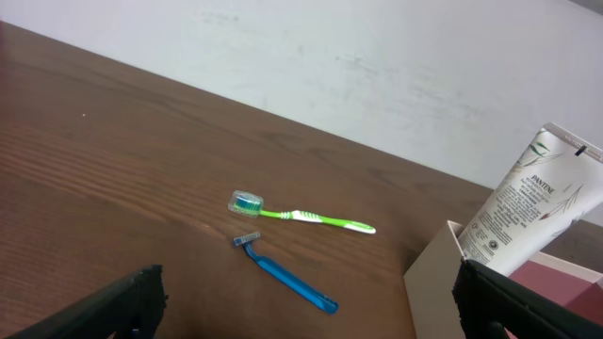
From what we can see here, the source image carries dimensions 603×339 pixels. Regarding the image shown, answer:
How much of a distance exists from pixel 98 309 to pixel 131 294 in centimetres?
1.2

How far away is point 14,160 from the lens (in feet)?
0.996

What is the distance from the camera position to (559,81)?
54.9cm

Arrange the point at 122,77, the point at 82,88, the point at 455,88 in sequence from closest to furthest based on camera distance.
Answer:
the point at 82,88 < the point at 122,77 < the point at 455,88

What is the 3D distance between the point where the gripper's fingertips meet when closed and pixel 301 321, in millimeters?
194

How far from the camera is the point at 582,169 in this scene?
0.708ft

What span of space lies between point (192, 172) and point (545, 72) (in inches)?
24.36

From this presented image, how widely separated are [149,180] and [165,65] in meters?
0.315

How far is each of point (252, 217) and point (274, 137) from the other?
21.0 centimetres

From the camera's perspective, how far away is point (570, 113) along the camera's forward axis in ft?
1.896

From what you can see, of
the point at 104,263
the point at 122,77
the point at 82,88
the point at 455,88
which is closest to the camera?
the point at 104,263

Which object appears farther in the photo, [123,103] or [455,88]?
[455,88]

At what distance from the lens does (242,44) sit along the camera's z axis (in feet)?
1.776

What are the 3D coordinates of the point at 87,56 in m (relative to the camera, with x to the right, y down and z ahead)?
(-0.386, -0.202, 0.538)

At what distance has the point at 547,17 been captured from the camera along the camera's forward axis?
1.641ft

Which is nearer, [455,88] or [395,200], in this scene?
[395,200]

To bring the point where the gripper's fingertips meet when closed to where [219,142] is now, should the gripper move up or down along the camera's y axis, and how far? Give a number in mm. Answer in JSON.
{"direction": "up", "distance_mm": 75}

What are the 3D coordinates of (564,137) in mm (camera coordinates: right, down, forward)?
(200, -25, 232)

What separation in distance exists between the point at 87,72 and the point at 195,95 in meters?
0.169

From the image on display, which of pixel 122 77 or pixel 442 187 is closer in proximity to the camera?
pixel 122 77

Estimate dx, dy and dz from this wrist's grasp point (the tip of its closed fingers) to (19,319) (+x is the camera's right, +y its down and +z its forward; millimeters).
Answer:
(-186, 64, 104)

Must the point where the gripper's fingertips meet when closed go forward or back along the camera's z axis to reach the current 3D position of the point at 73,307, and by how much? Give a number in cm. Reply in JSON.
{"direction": "back", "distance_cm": 3.0}

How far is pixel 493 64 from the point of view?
539 millimetres

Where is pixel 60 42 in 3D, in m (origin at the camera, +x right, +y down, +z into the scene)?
(-0.442, -0.232, 0.550)

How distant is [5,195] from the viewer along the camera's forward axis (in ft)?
0.880

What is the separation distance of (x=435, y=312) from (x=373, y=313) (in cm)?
5.7

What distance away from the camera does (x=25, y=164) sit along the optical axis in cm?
30.4
